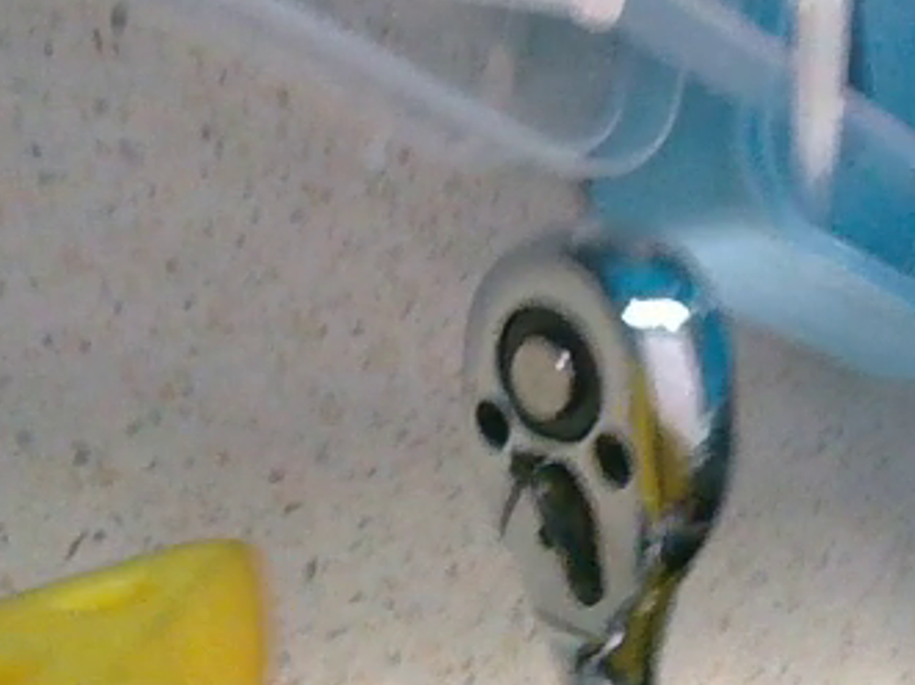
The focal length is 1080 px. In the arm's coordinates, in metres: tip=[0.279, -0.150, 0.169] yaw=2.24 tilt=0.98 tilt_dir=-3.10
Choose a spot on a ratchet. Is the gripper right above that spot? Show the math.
Ratchet: pixel (595, 407)
Going straight down, the gripper lands at: (589, 600)
Offset right in the image: about -0.004 m
Offset up in the image: about 0.017 m
Image right, in the arm's axes = (cos(yaw), sin(yaw)) = (cos(2.24), sin(2.24)) = (-0.620, 0.784)
Image up, in the arm's axes = (-sin(yaw), cos(yaw)) = (-0.784, -0.620)
Move = offset right * image right + offset up * image up = -0.004 * (-0.620, 0.784) + 0.017 * (-0.784, -0.620) = (-0.011, -0.014) m
Target = tip + move = (0.279, -0.150) + (-0.011, -0.014) = (0.268, -0.164) m
Length of the move = sqrt((-0.011)^2 + (-0.014)^2) = 0.018 m
Lined up (within 0.02 m)? 0.018 < 0.02, so yes
